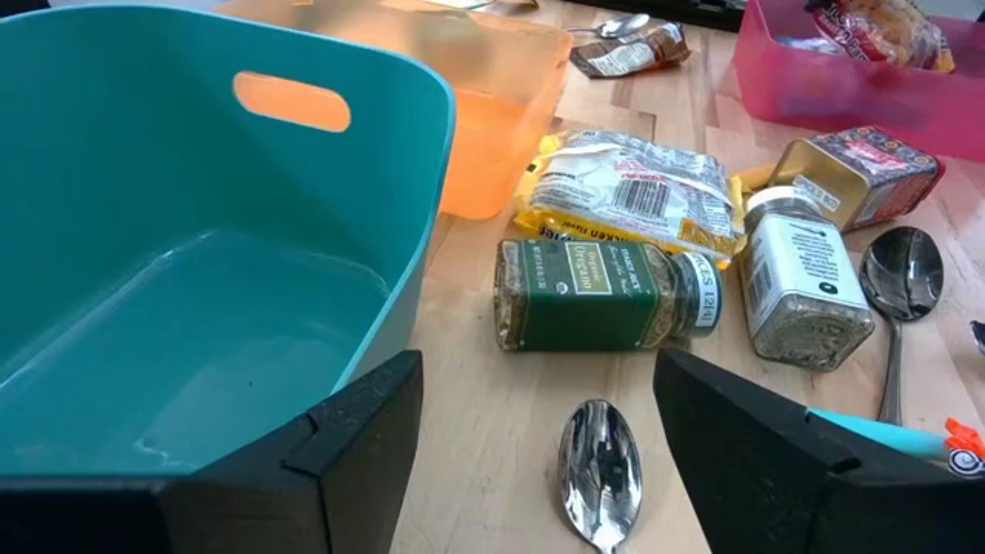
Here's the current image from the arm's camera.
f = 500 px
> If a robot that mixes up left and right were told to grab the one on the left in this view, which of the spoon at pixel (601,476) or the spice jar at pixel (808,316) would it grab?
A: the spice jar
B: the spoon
A
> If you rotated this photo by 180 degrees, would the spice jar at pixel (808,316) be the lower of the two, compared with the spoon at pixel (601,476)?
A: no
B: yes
B
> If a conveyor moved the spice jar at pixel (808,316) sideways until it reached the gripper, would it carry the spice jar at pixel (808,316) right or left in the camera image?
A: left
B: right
A
